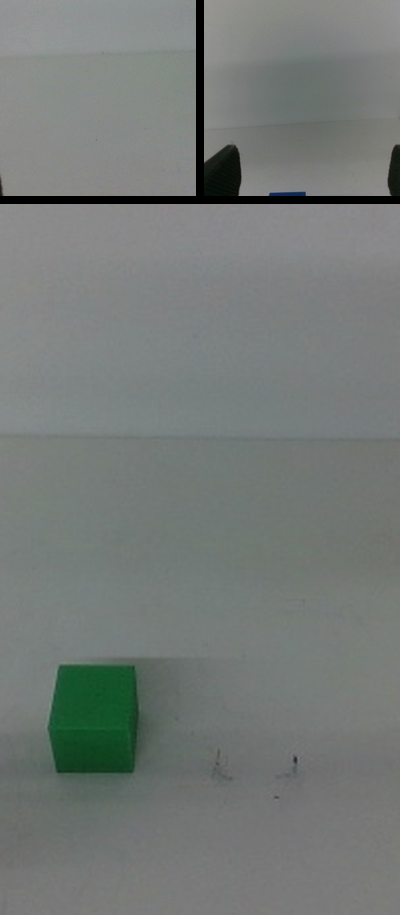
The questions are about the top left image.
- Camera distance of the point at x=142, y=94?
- about 53.3 cm
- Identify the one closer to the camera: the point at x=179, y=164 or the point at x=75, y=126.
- the point at x=179, y=164
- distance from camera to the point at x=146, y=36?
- about 63.2 cm
